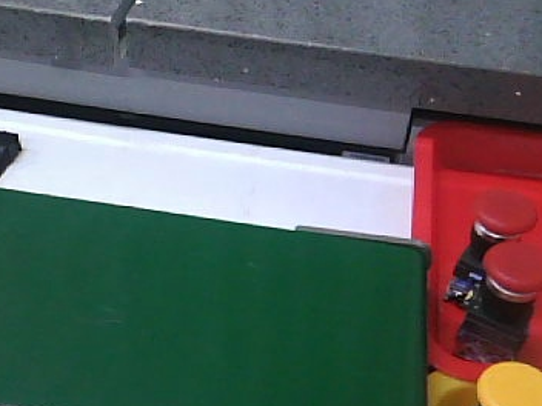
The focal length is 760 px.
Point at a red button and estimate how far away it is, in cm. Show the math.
Location: (504, 212)
Edges: (476, 214), (536, 214)
Size in the image = 536 - 476 = 60 px
Physical size ≈ 3.4 cm
Depth = focal length · physical size / size in the image = 760 · 3.4 / 60 = 43.1 cm
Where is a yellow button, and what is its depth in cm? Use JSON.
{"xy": [518, 394], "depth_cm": 35.3}
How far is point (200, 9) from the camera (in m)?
0.56
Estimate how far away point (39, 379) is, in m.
0.36
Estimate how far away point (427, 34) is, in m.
0.55
